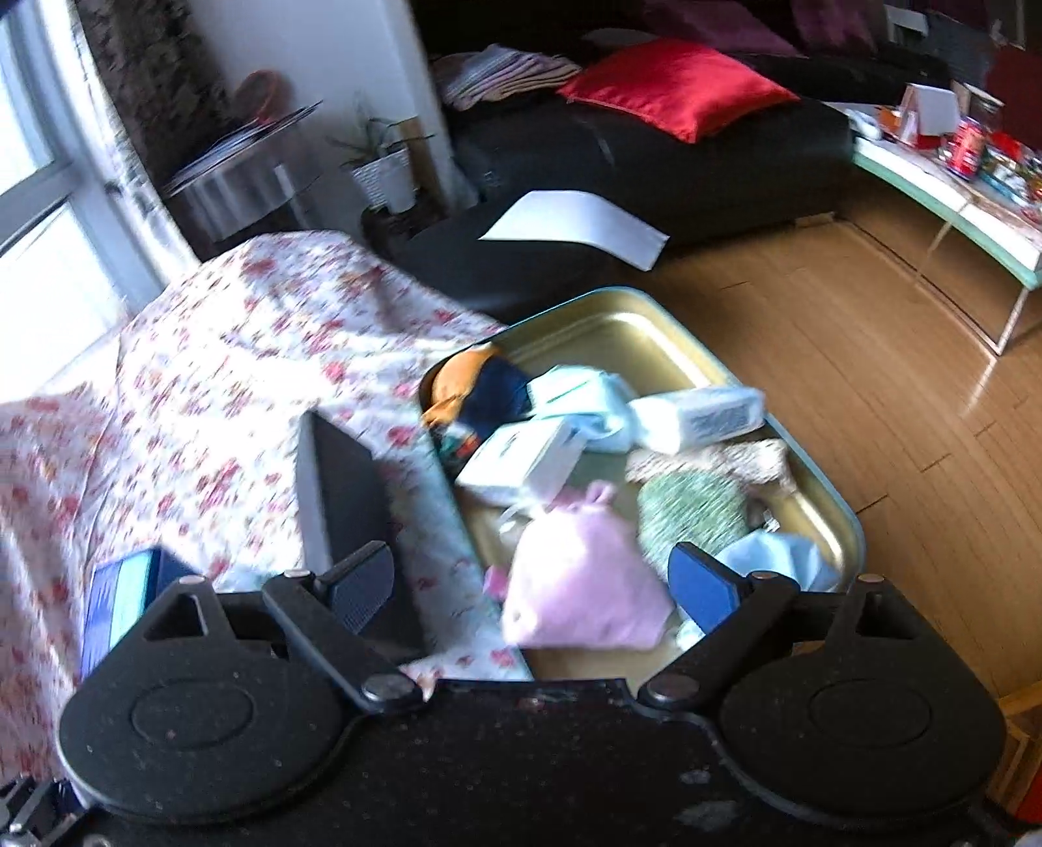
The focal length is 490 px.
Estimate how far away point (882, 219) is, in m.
1.02
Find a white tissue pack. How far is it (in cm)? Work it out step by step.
Position in the image: (526, 462)
Endpoints: (495, 505), (551, 419)
Span in the image = √((551 - 495)² + (505 - 419)²) = 103 px
True span ≈ 5.9 cm
Distance = focal length × true span / span in the image = 490 × 5.9 / 103 = 28.1 cm
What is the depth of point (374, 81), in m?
0.84
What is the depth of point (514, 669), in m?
0.23
